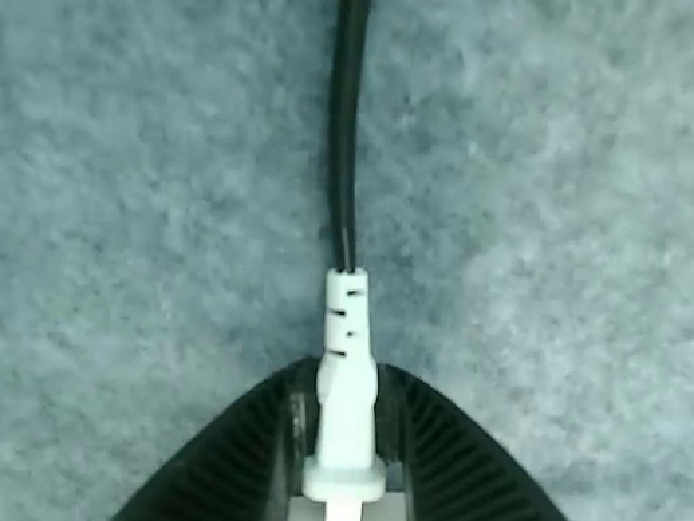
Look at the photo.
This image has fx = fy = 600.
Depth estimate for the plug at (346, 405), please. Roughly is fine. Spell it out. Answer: eleven centimetres
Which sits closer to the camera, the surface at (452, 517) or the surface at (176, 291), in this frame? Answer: the surface at (452, 517)
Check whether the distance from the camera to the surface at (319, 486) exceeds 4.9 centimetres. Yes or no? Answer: yes
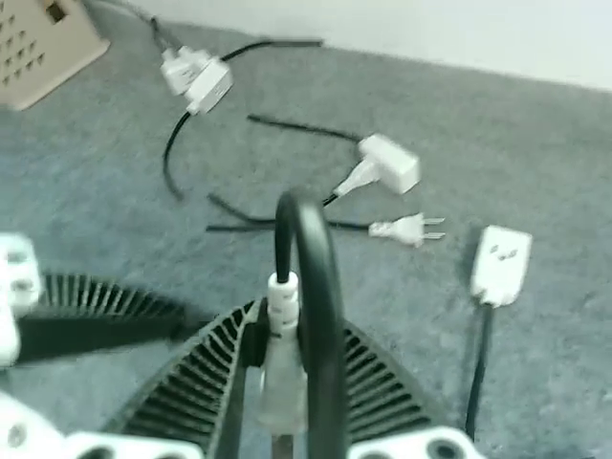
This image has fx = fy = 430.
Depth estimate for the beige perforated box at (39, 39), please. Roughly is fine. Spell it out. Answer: forty-seven centimetres
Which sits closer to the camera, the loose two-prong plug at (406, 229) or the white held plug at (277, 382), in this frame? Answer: the white held plug
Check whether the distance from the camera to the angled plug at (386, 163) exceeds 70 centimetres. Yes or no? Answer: no
